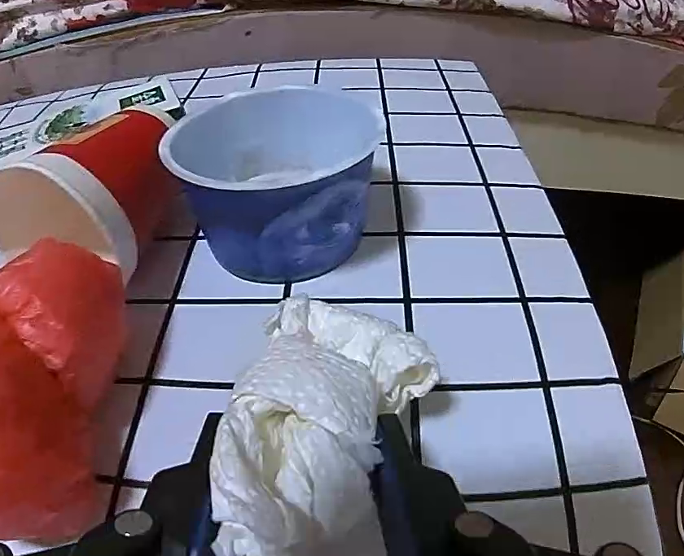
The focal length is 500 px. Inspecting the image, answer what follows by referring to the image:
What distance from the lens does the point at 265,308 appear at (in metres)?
0.184

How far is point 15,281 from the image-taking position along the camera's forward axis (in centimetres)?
12.7

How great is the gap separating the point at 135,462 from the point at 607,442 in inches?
5.89

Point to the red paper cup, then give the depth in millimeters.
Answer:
(98, 194), 157 millimeters

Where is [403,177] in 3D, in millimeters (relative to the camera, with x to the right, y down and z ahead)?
(31, -49, 242)

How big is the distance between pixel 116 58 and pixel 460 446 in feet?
1.458

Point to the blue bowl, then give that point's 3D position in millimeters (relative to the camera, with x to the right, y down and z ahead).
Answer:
(278,194), at (-20, -27, 159)

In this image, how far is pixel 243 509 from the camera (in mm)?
83

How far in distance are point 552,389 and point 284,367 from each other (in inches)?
3.67

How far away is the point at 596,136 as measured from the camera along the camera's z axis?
0.481m

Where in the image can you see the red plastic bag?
(8, 391)

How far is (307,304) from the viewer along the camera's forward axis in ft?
0.491

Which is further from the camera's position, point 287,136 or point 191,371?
point 287,136

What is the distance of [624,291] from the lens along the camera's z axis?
0.772 m

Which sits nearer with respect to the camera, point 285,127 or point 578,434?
point 578,434

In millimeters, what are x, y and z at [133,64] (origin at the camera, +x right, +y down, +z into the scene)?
(-192, -204, 412)

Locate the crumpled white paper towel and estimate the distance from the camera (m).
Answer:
(317, 432), 0.100 m

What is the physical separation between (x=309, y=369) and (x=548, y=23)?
426mm

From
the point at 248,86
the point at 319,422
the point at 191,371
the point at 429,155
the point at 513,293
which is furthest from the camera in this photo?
the point at 248,86

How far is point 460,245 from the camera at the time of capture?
20.5 cm

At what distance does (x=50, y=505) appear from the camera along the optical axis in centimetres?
10.6
